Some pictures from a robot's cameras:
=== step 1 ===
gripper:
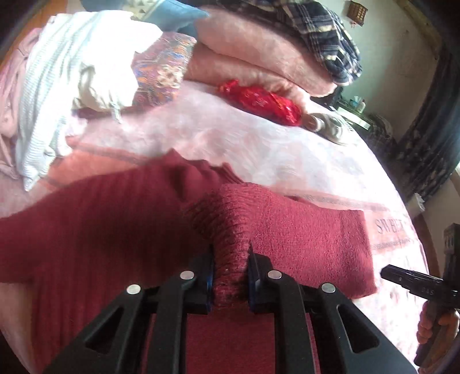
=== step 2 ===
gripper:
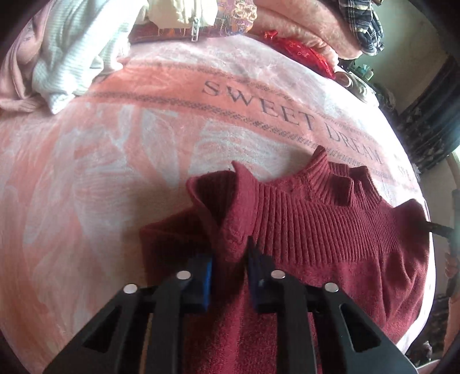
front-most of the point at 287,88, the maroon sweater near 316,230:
the maroon sweater near 316,230
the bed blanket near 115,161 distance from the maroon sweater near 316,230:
20.7 centimeters
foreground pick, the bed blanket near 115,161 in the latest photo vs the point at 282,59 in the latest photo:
the bed blanket near 115,161 in the latest photo
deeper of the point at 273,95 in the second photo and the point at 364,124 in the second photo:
the point at 364,124 in the second photo
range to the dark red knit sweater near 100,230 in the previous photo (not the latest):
19.1 centimeters
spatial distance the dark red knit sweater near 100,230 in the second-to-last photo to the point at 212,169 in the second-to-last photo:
20.8 centimeters
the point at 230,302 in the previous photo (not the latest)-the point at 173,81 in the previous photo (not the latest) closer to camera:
the point at 230,302 in the previous photo (not the latest)
